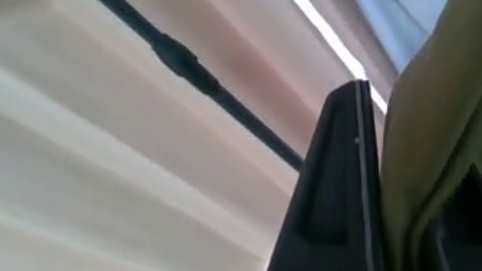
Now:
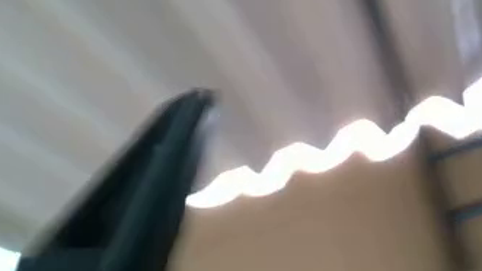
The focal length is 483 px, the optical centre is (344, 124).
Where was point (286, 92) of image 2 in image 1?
[250, 218]
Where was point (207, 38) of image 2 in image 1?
[160, 197]
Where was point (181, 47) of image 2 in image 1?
[139, 211]
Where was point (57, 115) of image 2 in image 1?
out of view
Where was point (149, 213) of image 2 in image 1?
on the gripper
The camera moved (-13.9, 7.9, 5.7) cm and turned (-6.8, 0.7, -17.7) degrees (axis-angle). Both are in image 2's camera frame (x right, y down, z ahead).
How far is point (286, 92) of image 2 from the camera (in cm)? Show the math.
In image 1: (250, 218)
Lens distortion: small
Without the rotation = (250, 218) rotated by (6.8, -0.7, 17.7) degrees = (230, 127)
Parallax in x = 230 − 286 = -56 px
Pixels from centre = 230 − 344 = -114 px
Depth = (focal length × move right − pixels from centre × move ahead) / parallax = (483 × (-13.9) − (-114) × 5.7) / (-56) = (-6713.7 − (-649.8)) / (-56) = -6063.9 / (-56) = 108.3 cm
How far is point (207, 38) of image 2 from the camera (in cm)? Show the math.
In image 1: (160, 197)
Lens distortion: small
Without the rotation = (160, 197) rotated by (6.8, -0.7, 17.7) degrees = (149, 80)
Parallax in x = 149 − 207 = -58 px
Pixels from centre = 149 − 344 = -195 px
Depth = (focal length × move right − pixels from centre × move ahead) / parallax = (483 × (-13.9) − (-195) × 5.7) / (-58) = (-6713.7 − (-1111.5)) / (-58) = -5602.2 / (-58) = 96.6 cm
